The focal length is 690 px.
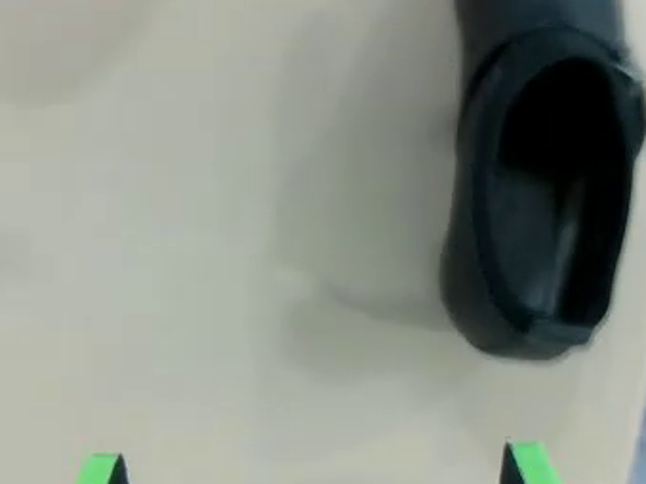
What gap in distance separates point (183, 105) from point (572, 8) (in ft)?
0.608

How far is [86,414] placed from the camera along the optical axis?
0.336 meters

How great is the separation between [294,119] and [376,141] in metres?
0.041

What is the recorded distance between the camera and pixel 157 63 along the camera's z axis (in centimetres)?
32.7

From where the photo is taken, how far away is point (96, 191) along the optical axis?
1.081 feet

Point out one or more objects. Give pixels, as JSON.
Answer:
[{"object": "shoe", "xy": [542, 82]}]

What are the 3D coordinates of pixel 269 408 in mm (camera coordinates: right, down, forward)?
(-26, 83, 338)

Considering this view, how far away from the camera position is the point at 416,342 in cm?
33.8

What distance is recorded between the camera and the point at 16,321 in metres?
0.332

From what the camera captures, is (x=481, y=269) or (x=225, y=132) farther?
(x=225, y=132)

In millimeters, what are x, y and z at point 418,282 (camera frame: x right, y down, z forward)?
(47, 20, 336)

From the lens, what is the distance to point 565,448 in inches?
13.53

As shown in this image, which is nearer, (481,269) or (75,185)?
(481,269)

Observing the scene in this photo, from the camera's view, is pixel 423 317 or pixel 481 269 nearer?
pixel 481 269

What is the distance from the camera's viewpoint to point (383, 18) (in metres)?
0.329

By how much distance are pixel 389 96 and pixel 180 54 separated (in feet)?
0.343

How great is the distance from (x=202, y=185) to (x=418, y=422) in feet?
0.523

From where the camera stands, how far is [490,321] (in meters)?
0.258
